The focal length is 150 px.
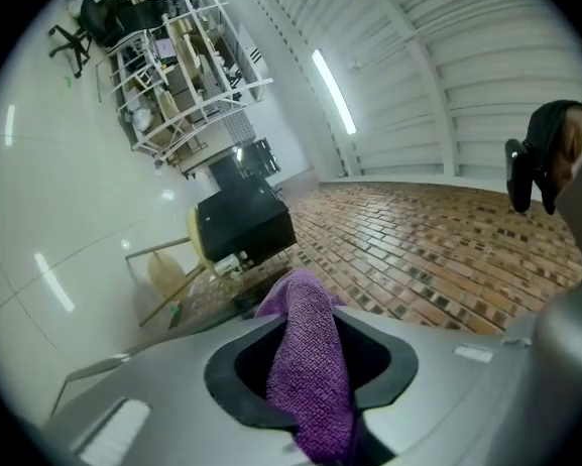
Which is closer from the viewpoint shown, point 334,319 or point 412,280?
point 334,319

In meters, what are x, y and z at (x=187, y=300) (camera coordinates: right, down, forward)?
(-0.948, 0.606, 1.188)

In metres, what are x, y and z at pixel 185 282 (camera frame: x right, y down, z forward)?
(-0.668, 0.313, 0.840)

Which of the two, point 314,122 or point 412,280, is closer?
point 412,280

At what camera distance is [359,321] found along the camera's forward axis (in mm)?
75

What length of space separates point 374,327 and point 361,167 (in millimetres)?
2837

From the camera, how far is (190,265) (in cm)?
173.6

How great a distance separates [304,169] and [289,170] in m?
0.35

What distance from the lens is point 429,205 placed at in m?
0.81

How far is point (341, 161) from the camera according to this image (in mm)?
2730

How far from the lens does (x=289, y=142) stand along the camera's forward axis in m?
3.27

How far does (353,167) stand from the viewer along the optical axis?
2.40 m

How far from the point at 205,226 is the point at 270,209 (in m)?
0.39

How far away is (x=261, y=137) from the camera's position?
3.13 metres

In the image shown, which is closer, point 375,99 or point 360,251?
point 360,251

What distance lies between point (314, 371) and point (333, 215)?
4.579 feet

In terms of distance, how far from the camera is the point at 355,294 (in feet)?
1.94

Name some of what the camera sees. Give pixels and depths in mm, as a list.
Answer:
- wooden stool [168,269]: 948 mm
- cloth [308,366]: 62 mm
